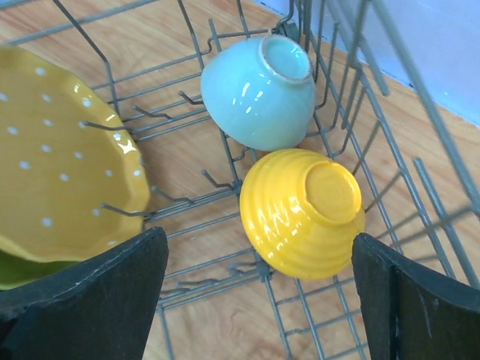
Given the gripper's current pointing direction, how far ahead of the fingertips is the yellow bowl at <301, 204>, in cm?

~9.0cm

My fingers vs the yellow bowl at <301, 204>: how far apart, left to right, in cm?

right 2.8cm

